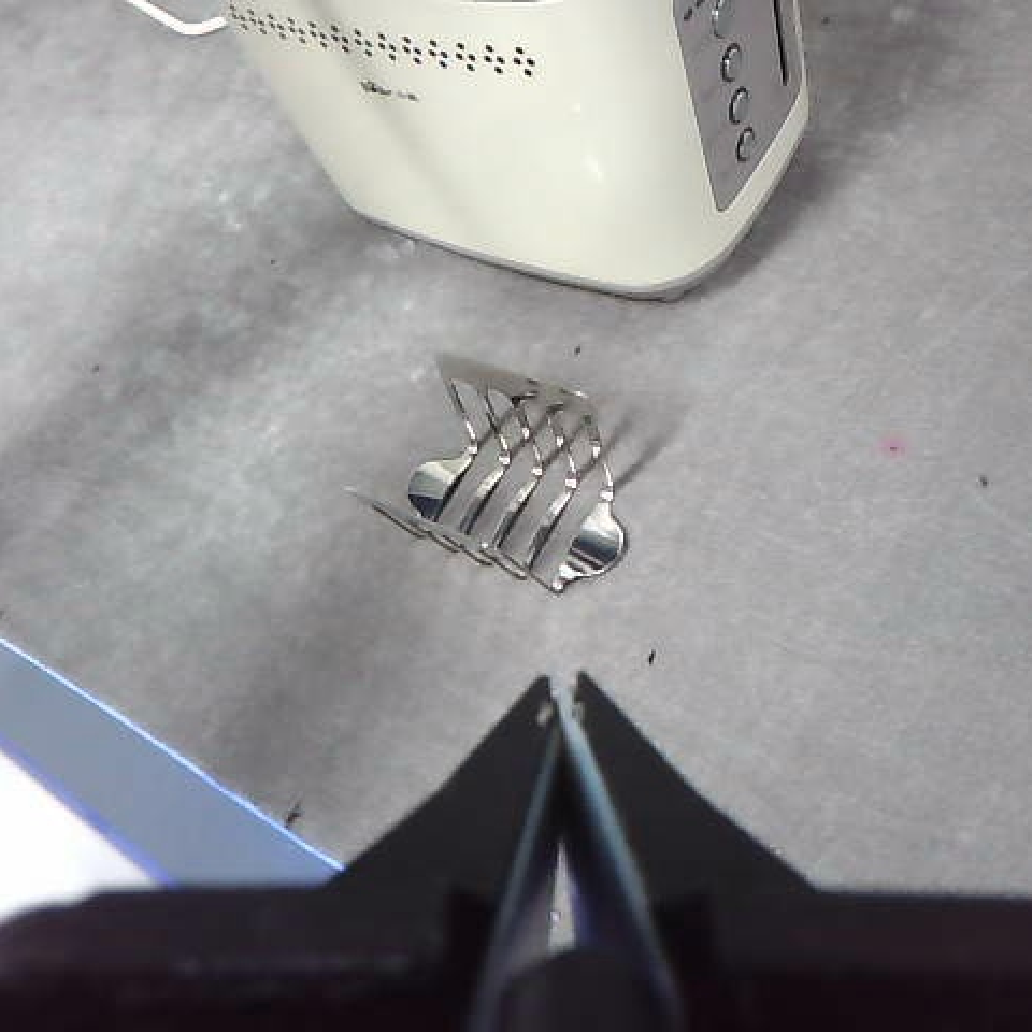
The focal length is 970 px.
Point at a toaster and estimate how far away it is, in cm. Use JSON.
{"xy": [600, 145], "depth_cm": 37.7}
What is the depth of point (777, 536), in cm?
39.7
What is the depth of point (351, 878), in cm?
7.9
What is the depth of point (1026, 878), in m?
0.316
